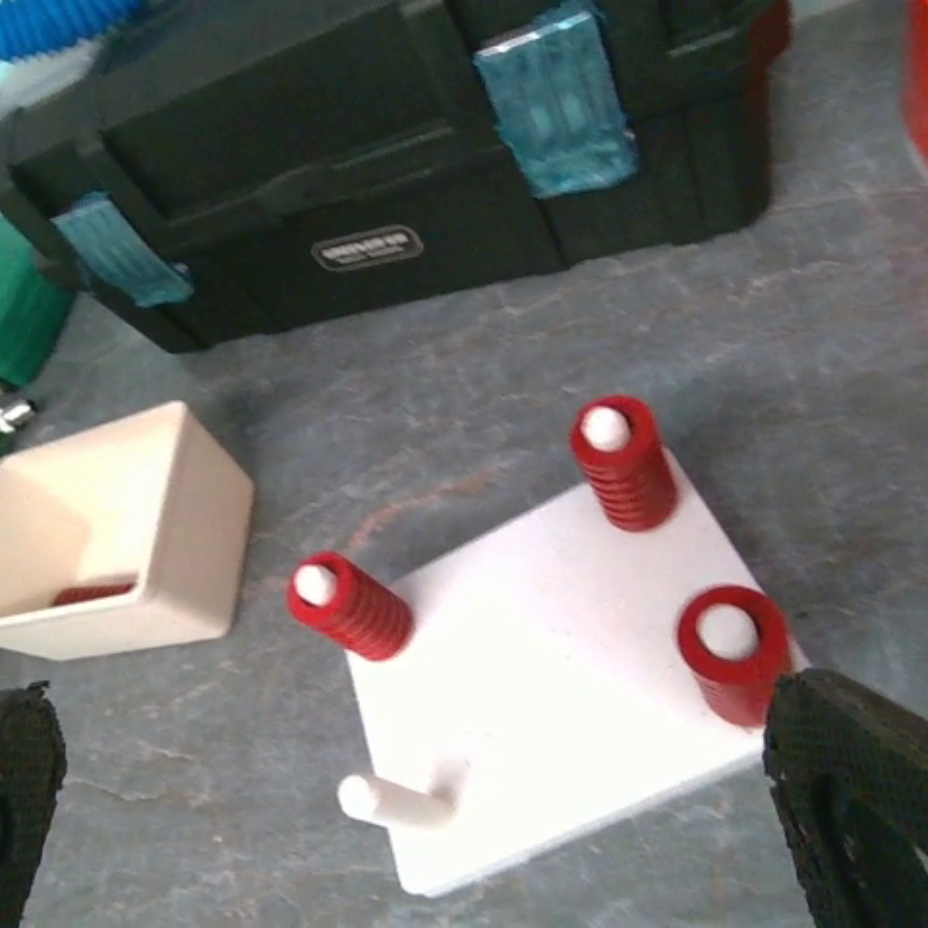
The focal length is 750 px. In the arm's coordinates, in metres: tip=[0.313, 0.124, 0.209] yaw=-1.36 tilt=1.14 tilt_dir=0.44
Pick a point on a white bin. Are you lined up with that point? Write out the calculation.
White bin: at (122, 474)
Going straight down, the gripper lands at: (671, 884)
Gap right in the image ≈ -0.259 m
Gap up in the image ≈ 0.215 m
Image right, in the arm's axes = (cos(yaw), sin(yaw)) = (cos(-1.36), sin(-1.36)) = (0.209, -0.978)
Image up, in the arm's axes = (-sin(yaw), cos(yaw)) = (0.978, 0.209)
Move = gap right × image right + gap up × image up = -0.259 × (0.209, -0.978) + 0.215 × (0.978, 0.209) = (0.156, 0.298) m
Target = tip + move = (0.313, 0.124) + (0.156, 0.298) = (0.469, 0.422) m
Length of the move = √(0.156² + 0.298²) = 0.336 m
Lined up (within 0.02 m)? 0.336 ≥ 0.02, so no
